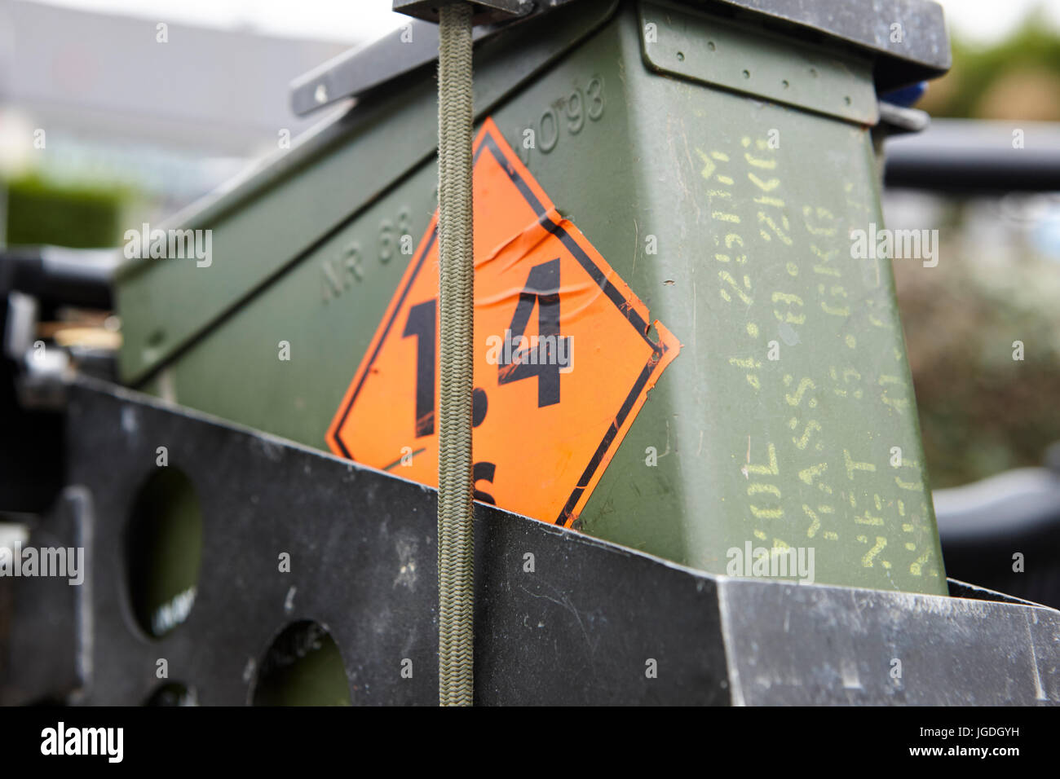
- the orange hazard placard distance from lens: 42.9 cm
